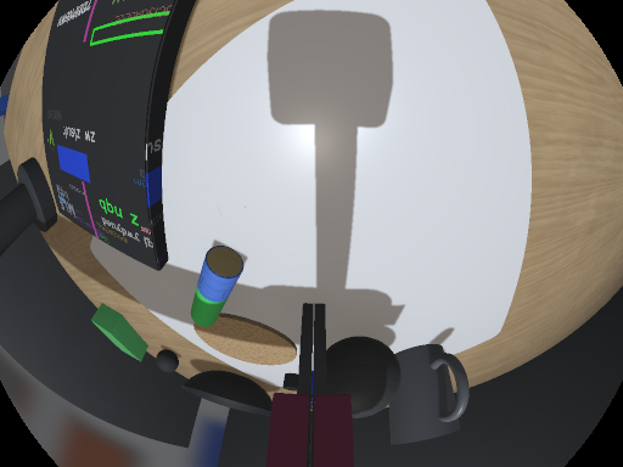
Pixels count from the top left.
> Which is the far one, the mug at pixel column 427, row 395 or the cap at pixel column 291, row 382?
The cap.
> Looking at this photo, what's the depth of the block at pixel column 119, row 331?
20.9 cm.
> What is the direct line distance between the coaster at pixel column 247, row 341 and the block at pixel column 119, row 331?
24.4 cm.
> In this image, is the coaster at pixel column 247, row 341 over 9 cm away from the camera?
Yes.
